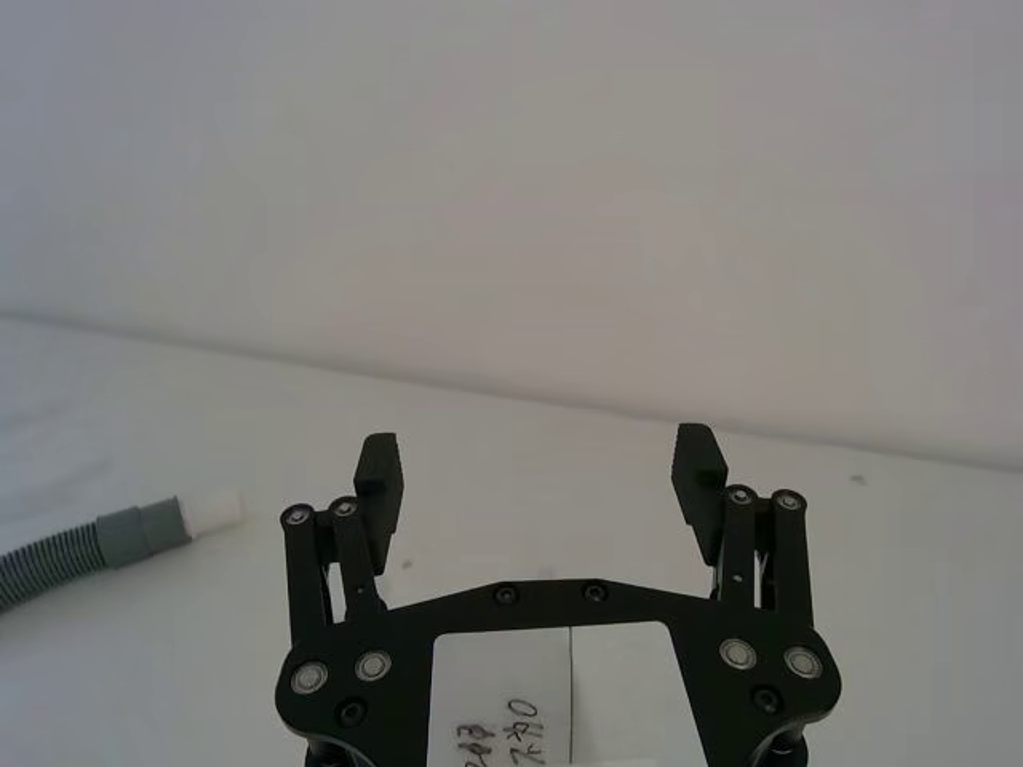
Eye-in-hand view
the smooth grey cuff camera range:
34.9 cm
